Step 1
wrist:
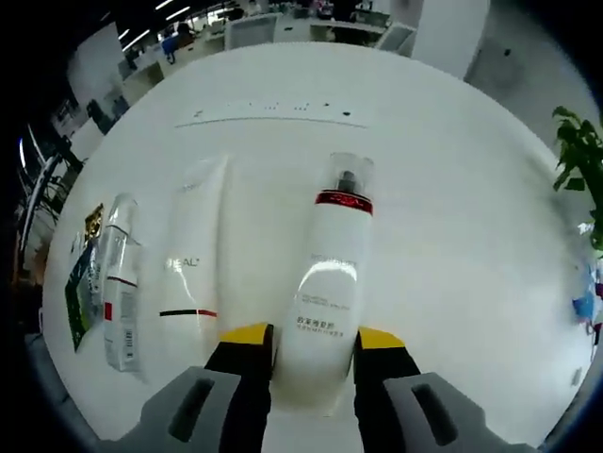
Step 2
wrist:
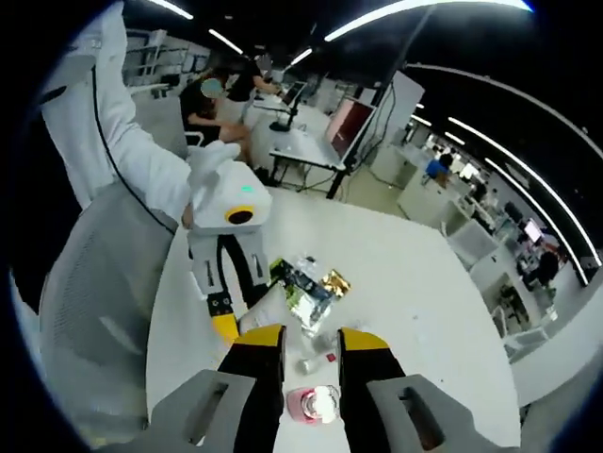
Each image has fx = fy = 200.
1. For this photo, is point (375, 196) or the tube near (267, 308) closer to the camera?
tube near (267, 308)
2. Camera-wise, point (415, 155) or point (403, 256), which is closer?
point (403, 256)
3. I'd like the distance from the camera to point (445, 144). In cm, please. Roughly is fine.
410
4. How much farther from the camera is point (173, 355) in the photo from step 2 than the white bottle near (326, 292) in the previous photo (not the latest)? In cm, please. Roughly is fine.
11
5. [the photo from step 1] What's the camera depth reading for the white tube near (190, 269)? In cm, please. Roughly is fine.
11
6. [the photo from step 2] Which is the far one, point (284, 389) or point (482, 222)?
point (482, 222)
